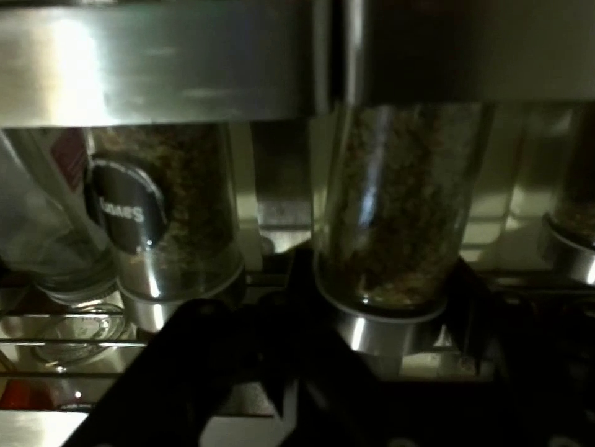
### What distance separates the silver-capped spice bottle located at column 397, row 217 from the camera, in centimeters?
Approximately 12.0 cm

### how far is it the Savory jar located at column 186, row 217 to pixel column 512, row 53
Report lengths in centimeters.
Approximately 9.0 cm

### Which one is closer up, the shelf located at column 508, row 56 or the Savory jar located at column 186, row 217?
The shelf

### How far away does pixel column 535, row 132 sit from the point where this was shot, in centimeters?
Approximately 18.3 cm

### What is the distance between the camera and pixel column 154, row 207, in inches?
Approximately 4.9 in

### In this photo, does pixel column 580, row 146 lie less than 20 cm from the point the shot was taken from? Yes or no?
Yes

